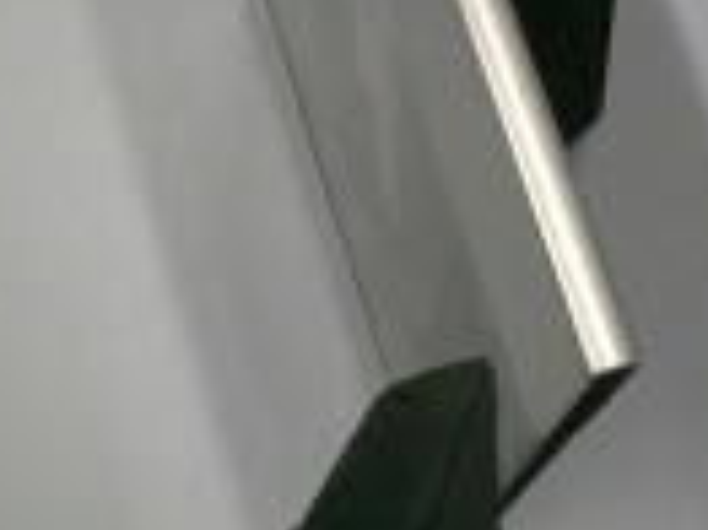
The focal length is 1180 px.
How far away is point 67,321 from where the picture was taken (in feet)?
0.992

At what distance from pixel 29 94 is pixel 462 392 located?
0.247 metres

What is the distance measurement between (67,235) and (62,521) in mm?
69

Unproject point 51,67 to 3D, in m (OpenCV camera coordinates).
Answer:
(-0.072, -0.048, 0.323)

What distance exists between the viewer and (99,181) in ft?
1.023

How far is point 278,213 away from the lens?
0.990 ft

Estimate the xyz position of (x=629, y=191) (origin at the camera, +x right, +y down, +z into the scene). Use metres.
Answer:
(0.068, -0.018, 0.288)

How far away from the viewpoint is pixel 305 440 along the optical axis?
0.931 feet

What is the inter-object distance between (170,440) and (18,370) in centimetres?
4.0

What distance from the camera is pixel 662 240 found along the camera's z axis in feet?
0.927

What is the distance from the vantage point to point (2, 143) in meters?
0.319

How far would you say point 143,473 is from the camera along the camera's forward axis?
0.945ft

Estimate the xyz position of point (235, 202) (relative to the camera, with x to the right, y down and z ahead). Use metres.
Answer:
(-0.027, -0.014, 0.304)

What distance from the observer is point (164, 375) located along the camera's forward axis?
294 millimetres

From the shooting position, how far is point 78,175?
0.313m

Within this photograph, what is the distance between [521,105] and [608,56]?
17.1 centimetres
